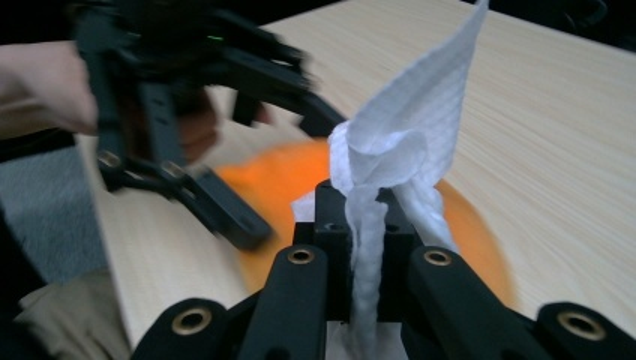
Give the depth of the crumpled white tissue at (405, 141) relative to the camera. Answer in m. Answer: Roughly 0.09 m.
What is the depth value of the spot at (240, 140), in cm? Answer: That's 32 cm.
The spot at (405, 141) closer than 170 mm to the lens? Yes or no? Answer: yes
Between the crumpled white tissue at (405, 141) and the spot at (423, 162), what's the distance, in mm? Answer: 9 mm
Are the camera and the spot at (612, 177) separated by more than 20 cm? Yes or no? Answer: yes
